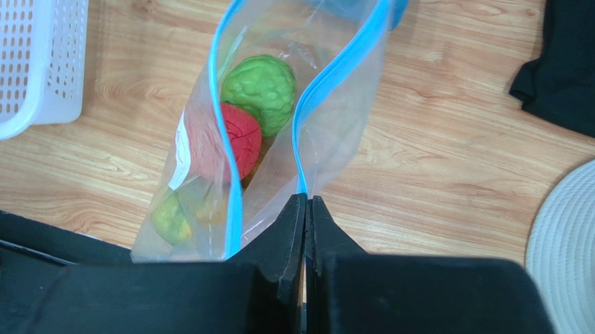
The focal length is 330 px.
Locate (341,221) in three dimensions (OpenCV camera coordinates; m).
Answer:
(0.047, 0.059, 0.356)

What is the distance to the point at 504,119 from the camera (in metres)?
0.352

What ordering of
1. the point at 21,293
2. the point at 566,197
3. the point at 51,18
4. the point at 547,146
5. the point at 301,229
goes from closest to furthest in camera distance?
the point at 301,229 < the point at 51,18 < the point at 566,197 < the point at 547,146 < the point at 21,293

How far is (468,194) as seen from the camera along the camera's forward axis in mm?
348

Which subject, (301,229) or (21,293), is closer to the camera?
(301,229)

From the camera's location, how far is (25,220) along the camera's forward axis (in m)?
0.386

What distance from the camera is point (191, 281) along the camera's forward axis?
34mm

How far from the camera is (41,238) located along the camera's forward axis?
1.255 ft

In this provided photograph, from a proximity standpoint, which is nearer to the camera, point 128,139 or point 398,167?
point 398,167

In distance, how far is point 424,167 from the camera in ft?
1.162

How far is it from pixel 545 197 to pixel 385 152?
0.173 meters

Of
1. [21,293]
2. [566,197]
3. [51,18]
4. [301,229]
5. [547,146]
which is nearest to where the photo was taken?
[301,229]

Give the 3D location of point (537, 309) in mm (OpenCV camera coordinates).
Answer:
(23, 14, 31)

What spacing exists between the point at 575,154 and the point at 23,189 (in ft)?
2.011

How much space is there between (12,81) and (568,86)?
0.613 meters

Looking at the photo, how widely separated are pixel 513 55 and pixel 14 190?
0.584 meters

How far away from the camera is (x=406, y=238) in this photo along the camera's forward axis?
0.350 m

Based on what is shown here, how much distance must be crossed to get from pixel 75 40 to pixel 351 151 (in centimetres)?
32.3

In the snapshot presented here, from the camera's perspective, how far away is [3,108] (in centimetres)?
39.0

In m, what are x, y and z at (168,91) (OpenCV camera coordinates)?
(-0.147, -0.087, 0.383)

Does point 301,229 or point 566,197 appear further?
point 566,197

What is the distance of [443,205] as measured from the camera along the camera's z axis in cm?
34.9

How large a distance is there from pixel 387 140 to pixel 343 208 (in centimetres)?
8.8
